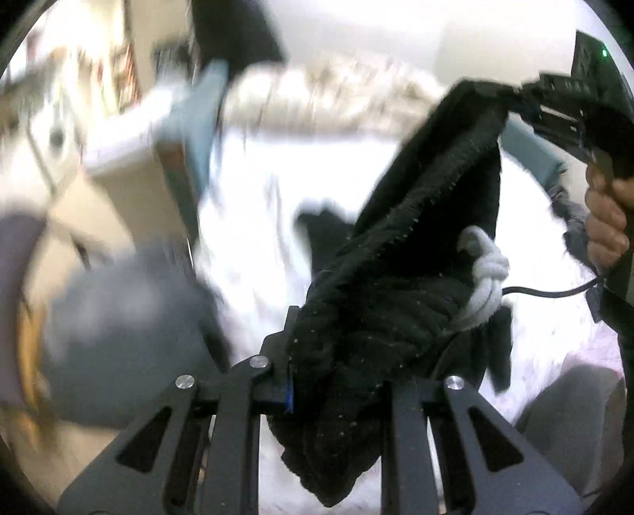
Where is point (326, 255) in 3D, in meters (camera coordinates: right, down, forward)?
(0.015, 0.000, 0.431)

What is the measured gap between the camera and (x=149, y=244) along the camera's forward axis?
0.305 m

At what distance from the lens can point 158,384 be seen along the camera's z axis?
0.661ft

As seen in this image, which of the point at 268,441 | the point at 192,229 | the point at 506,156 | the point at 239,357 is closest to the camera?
the point at 268,441

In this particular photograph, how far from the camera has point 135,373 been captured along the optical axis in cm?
19.6

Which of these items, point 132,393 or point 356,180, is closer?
point 132,393

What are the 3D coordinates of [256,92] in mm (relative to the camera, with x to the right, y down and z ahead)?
(-202, -537, 655)

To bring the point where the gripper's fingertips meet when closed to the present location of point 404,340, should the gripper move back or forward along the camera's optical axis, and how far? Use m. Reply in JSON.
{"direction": "back", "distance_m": 0.062}

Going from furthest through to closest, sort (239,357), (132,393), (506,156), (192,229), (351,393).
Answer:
(506,156) > (192,229) > (239,357) > (132,393) > (351,393)

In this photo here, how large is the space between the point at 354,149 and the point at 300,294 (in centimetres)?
52.3

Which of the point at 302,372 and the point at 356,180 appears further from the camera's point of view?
the point at 356,180

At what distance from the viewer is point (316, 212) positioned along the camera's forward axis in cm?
50.2

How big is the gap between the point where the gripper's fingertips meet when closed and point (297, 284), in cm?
28.1

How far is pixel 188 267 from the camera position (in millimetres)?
371

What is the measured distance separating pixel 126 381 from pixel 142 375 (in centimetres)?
2.6

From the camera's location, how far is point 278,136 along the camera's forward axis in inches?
27.80

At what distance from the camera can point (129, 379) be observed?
18.8 cm

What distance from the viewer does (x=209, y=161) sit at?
556 millimetres

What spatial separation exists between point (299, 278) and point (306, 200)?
203 mm

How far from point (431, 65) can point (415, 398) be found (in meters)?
2.117

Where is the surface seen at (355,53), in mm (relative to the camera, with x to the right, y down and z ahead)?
(183, -1000, 891)

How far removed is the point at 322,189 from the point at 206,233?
0.288 meters

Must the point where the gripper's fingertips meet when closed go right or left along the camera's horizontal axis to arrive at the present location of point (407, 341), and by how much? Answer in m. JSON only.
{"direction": "right", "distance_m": 0.028}

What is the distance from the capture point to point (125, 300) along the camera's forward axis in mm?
238

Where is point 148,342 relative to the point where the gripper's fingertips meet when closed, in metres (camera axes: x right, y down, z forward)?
(-0.196, 0.066, 0.089)

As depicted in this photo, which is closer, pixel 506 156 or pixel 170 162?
pixel 170 162

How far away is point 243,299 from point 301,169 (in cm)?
38.6
